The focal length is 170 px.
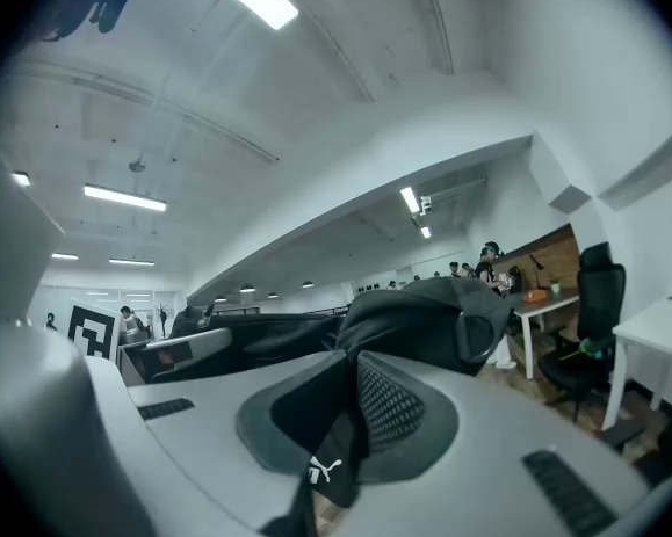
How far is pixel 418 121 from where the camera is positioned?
3.653 feet

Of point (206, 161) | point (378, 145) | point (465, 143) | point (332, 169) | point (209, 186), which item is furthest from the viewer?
point (209, 186)

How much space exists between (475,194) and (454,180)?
741mm

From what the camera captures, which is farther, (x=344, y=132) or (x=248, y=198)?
(x=248, y=198)

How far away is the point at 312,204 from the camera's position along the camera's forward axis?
66.95 inches

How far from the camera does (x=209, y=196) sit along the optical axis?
248.1 centimetres

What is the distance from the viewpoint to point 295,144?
1.892 meters

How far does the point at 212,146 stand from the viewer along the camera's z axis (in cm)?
170.4

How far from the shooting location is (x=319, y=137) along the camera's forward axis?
5.527 ft

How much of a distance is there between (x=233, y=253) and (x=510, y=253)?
454.4 centimetres

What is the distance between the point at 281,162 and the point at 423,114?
5.638 ft

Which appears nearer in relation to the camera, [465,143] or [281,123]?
[465,143]

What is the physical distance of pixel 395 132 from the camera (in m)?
1.231

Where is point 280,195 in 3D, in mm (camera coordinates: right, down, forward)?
(-686, -886, 2010)

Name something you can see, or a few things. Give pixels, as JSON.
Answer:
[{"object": "black strap", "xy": [330, 467]}]

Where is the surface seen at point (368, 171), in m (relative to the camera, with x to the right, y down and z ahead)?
(0.269, -0.841, 1.371)

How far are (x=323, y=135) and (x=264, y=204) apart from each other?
114.6cm

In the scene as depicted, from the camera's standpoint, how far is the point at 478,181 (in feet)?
7.014
